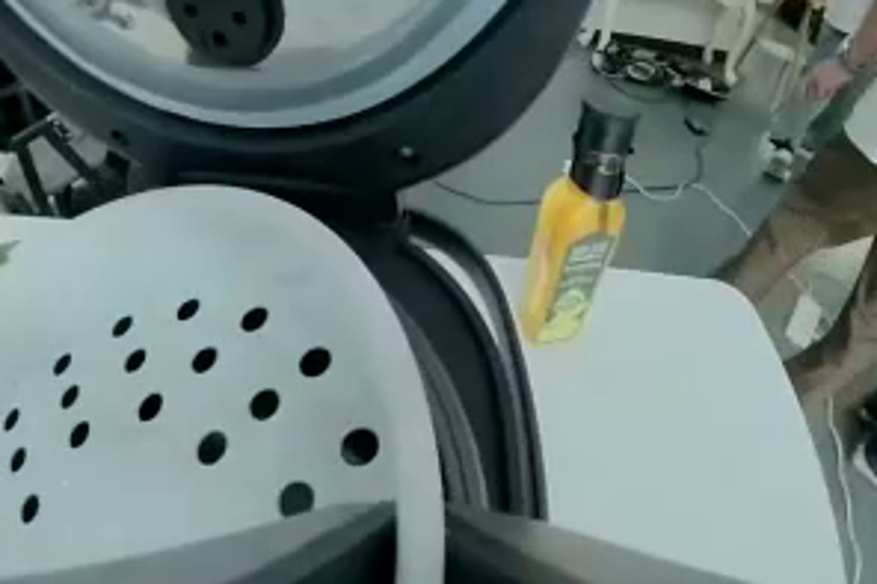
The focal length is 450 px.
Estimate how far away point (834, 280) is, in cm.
140.6
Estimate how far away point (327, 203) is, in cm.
19.0
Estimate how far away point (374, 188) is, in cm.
17.7
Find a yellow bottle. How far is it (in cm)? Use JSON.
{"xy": [582, 214], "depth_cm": 27.3}
